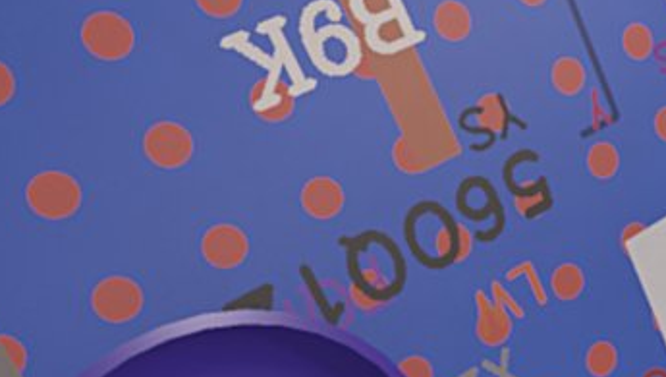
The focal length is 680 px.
Measure how far the spot at pixel column 14, row 2 and the spot at pixel column 317, row 352 are from each other. Report lengths in centimeters. Roughly is fine. Tell me briefly. About 10 cm.
Distance from camera to the spot at pixel column 14, row 2: does it exceed 30 cm? Write 1 for yes and 0 for no. 0
Is the spot at pixel column 487, row 134 or the spot at pixel column 317, row 352 the nearer one? Tell me briefly. The spot at pixel column 317, row 352, it seems.
What's the spatial distance between the spot at pixel column 535, row 8 and the spot at pixel column 533, row 221? Report lengths in centimeters. Roughly is fine. Answer in a sentence. I'd say 6 cm.
How far would I have to move to get from the spot at pixel column 373, row 86 to the spot at pixel column 487, row 134 in a straight line? Report lengths in centimeters. Roughly is fine. Tell me briefly. About 3 cm.
Compute the depth of the spot at pixel column 278, row 41 in camera coordinates. Report lengths in centimeters. Roughly is fine. Tell me briefly. Maybe 18 cm.
